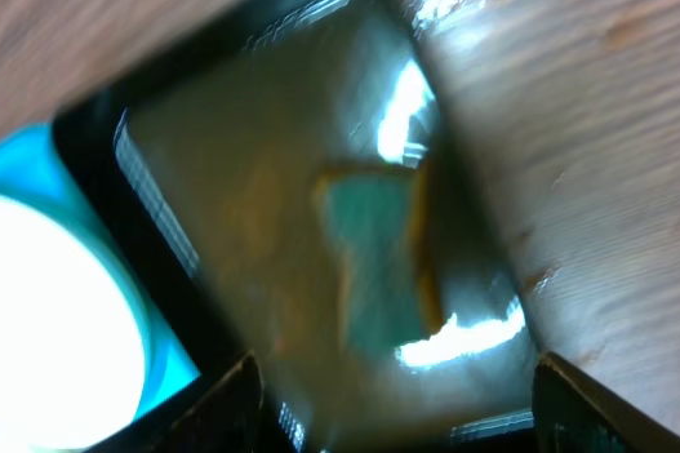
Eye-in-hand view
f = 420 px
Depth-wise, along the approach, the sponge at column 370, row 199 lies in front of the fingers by 0.134 metres.
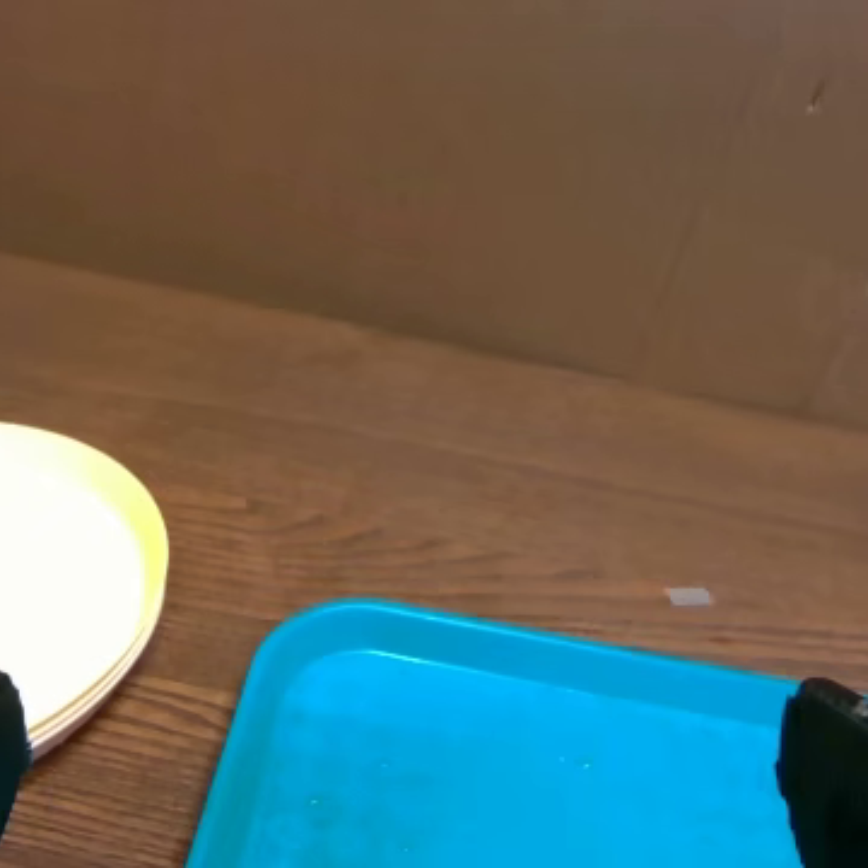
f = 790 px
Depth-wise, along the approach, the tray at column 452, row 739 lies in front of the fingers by 0.142 metres.
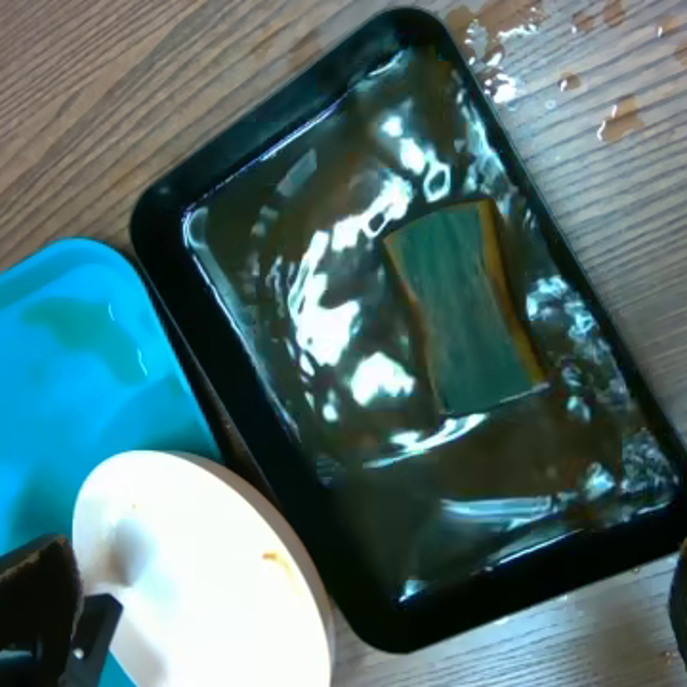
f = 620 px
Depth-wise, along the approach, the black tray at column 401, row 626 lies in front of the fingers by 0.178 metres.
